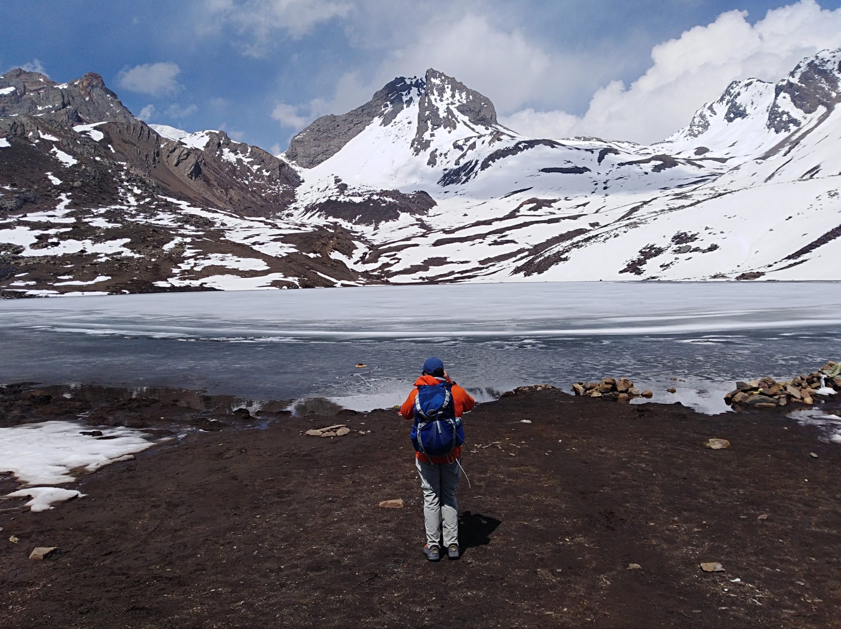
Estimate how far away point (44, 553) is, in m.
7.242
